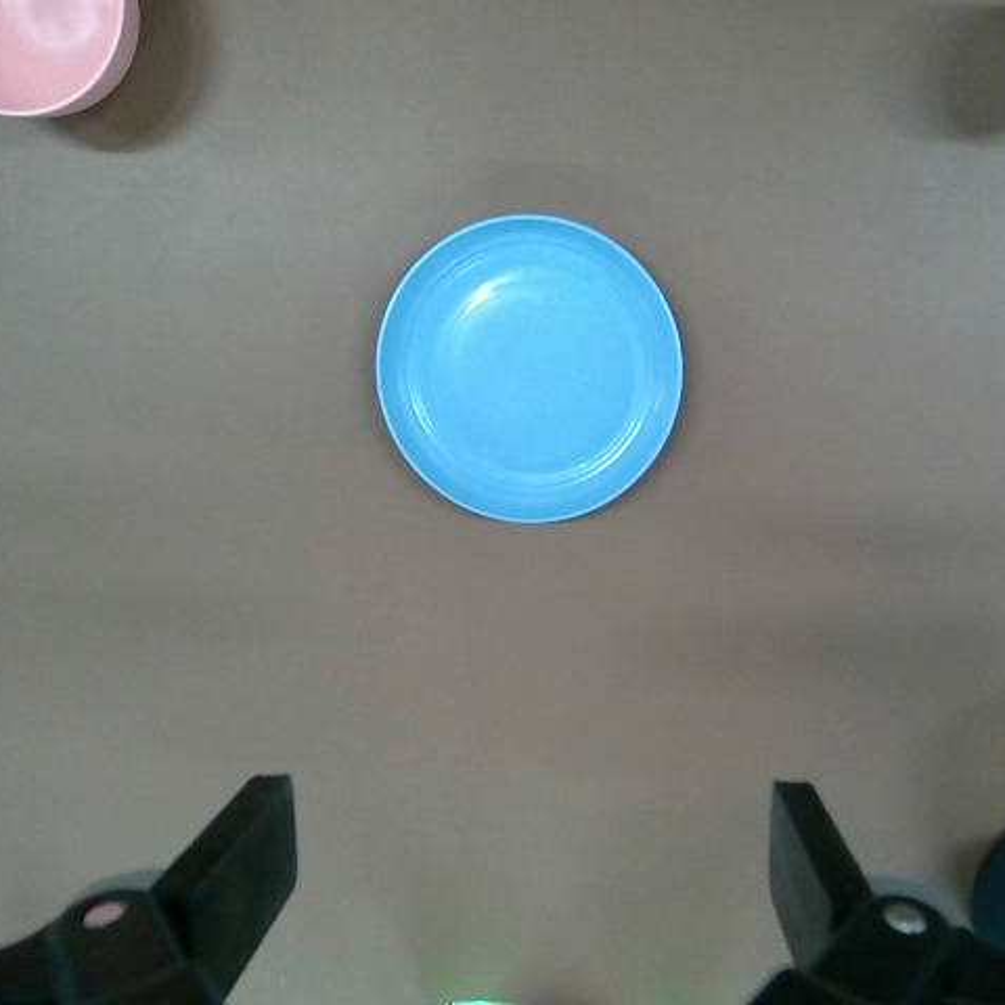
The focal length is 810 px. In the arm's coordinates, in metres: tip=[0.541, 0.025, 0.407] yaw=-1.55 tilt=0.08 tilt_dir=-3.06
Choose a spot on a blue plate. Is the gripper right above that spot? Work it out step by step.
Blue plate: at (530, 344)
Going straight down, the gripper lands at: (568, 478)
Error right in the image ≈ -0.023 m
Error up in the image ≈ 0.090 m
Image right, in the arm's axes = (cos(yaw), sin(yaw)) = (cos(-1.55), sin(-1.55)) = (0.021, -1.000)
Image up, in the arm's axes = (-sin(yaw), cos(yaw)) = (1.000, 0.021)
Move = error right × image right + error up × image up = -0.023 × (0.021, -1.000) + 0.090 × (1.000, 0.021) = (0.090, 0.025) m
Goal = tip + move = (0.541, 0.025) + (0.090, 0.025) = (0.631, 0.050) m
Distance to move = √(0.090² + 0.025²) = 0.093 m
Lined up (within 0.02 m)? 0.093 ≥ 0.02, so no
